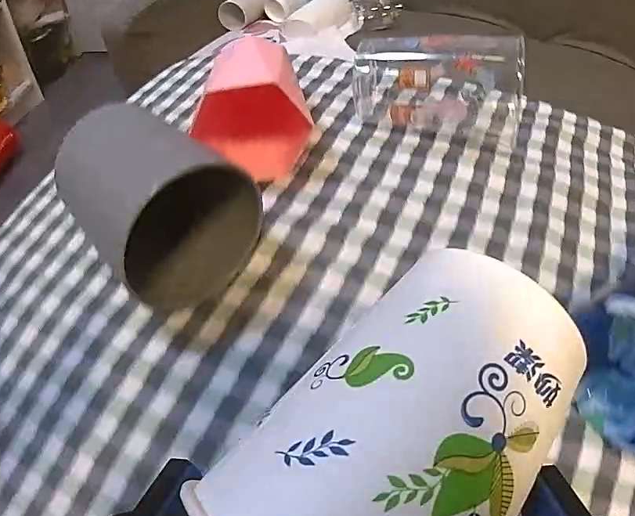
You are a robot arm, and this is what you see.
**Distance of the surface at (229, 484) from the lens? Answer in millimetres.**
Approximately 76 millimetres.

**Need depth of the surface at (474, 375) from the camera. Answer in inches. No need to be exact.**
I'd say 3 inches.

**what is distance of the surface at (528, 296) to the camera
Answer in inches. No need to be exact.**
4 inches, roughly.

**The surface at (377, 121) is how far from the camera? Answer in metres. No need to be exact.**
0.29 metres, roughly.

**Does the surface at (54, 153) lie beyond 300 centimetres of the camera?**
No

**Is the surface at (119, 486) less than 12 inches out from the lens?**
Yes

